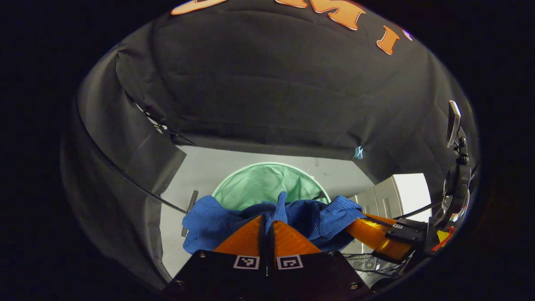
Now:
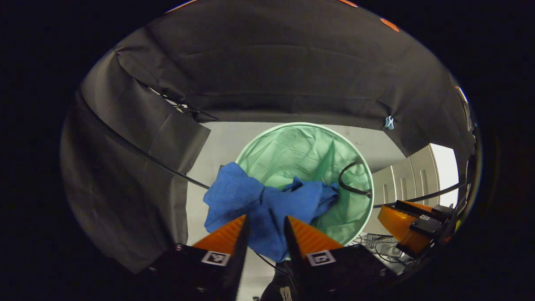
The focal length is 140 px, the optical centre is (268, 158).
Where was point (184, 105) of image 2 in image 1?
[164, 126]
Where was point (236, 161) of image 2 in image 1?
[212, 195]
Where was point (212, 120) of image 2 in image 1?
[188, 143]
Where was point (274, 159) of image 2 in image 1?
[245, 190]
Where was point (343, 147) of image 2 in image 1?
[308, 183]
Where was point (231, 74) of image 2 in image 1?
[212, 102]
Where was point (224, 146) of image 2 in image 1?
[198, 171]
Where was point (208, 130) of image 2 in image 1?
[184, 154]
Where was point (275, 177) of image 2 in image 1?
[246, 204]
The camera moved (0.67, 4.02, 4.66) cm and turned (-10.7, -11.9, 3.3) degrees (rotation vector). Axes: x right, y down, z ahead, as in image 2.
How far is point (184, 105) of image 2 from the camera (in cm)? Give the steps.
Same point in image 1: (164, 126)
Lens distortion: too large to triangulate
Depth ≈ 67.7 cm
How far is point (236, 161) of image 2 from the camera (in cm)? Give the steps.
Same point in image 1: (212, 195)
Lens distortion: too large to triangulate
Depth ≈ 31.0 cm
